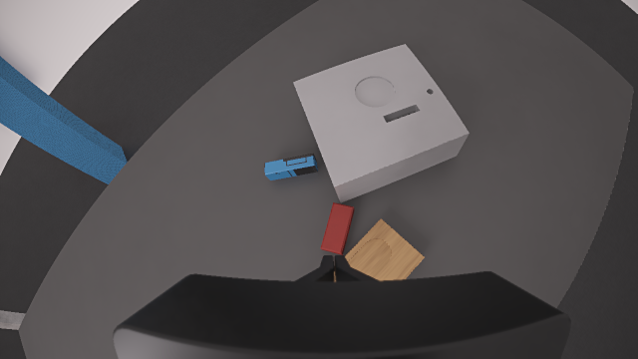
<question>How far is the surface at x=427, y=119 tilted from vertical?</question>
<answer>approx. 90 degrees</answer>
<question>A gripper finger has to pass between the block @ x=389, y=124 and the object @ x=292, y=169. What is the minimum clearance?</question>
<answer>approx. 0.3 inches</answer>
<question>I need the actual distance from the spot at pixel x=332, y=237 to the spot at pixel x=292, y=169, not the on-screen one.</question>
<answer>approx. 3.2 inches</answer>
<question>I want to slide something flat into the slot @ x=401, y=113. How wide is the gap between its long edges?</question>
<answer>approx. 0.3 inches</answer>
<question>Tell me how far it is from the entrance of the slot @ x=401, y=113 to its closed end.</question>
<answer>approx. 0.5 inches</answer>
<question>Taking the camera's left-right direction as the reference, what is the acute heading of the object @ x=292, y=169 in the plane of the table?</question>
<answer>approx. 7 degrees</answer>
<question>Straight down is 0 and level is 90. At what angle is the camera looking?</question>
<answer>approx. 24 degrees</answer>
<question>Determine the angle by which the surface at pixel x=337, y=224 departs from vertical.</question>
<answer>approx. 90 degrees</answer>
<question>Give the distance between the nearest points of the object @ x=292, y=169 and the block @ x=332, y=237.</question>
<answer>approx. 1.7 inches</answer>
